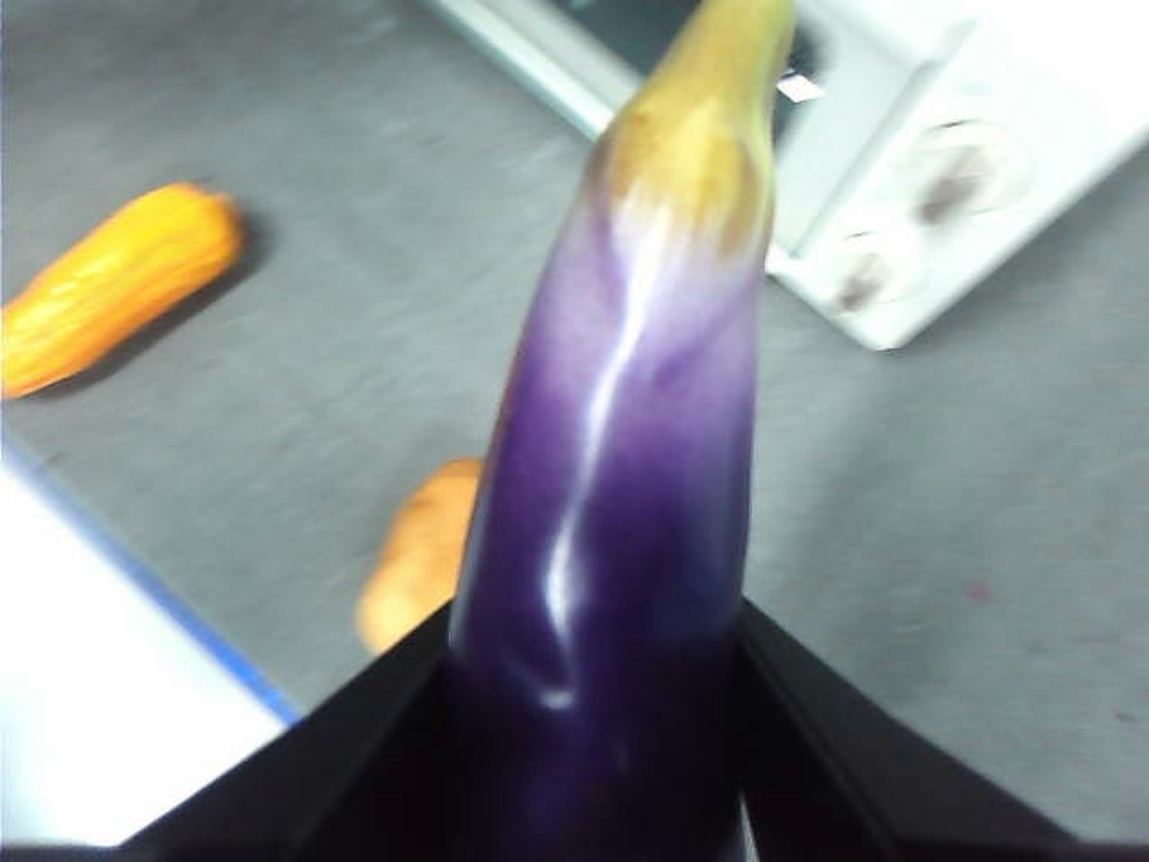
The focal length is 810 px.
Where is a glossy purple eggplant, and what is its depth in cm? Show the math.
Pixel: (620, 487)
Endpoints: (497, 420), (751, 439)
Size in pixels = sqrt((751 - 497)^2 + (439 - 420)^2) = 255 px
Real size: about 2.8 cm
Distance from the camera = focal length * real size / size in pixels = 810 * 2.8 / 255 = 8.9 cm
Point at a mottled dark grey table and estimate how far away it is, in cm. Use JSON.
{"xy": [1006, 541], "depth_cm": 41.4}
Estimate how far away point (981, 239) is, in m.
0.307
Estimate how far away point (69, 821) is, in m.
0.334
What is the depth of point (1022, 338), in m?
0.448
